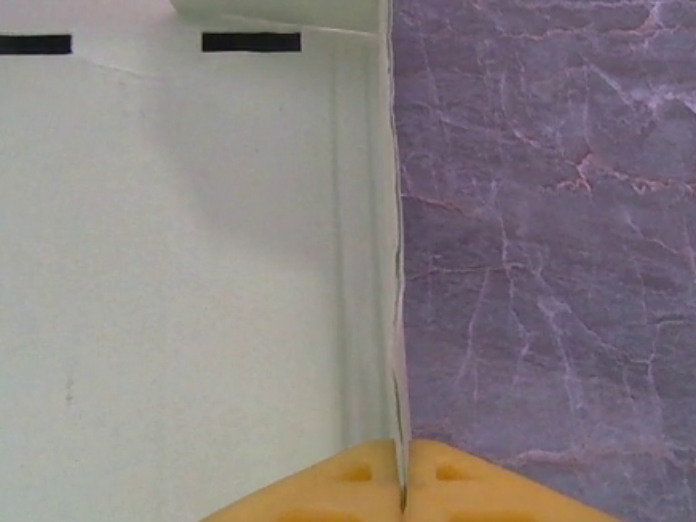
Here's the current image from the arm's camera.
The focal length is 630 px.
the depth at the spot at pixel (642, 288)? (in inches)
That's 5.4 inches.
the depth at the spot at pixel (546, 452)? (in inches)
That's 5.0 inches.
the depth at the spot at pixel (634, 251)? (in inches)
That's 5.6 inches.
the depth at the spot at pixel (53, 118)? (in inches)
That's 5.5 inches.
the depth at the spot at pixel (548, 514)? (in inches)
That's 2.7 inches.
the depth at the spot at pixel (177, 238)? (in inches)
That's 5.1 inches.
